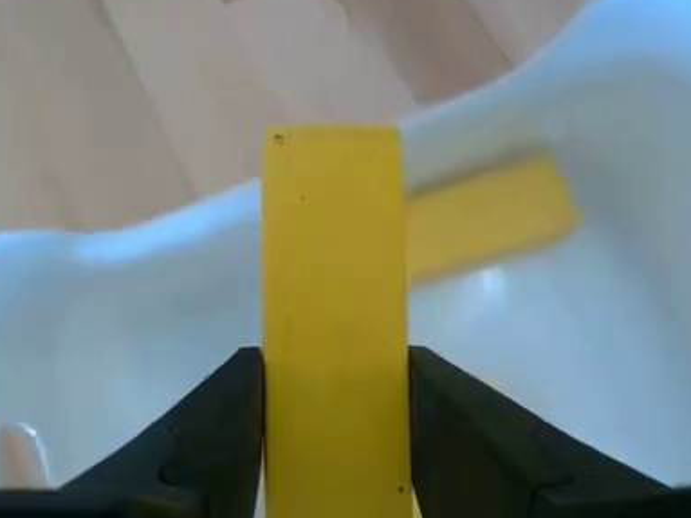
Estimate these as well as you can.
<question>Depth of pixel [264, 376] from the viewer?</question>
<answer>About 96 millimeters</answer>
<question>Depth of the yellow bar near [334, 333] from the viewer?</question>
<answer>About 97 millimeters</answer>
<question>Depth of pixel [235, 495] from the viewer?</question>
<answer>About 75 millimeters</answer>
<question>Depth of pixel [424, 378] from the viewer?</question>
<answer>About 92 millimeters</answer>
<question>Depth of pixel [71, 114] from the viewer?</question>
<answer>About 223 millimeters</answer>
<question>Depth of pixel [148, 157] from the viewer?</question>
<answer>About 215 millimeters</answer>
